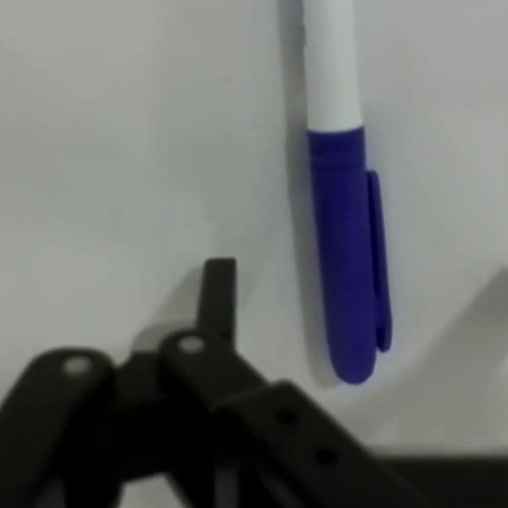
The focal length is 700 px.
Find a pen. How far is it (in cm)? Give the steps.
Position in the image: (335, 100)
Endpoints: (307, 130), (364, 124)
Size in pixels = √((364 − 307)² + (130 − 124)²) = 57 px
Actual size ≈ 1.2 cm
Depth = focal length × actual size / size in pixels = 700 × 1.2 / 57 = 14.7 cm
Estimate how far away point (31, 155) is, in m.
0.157
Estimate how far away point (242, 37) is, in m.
0.150
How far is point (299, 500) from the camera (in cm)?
8.1
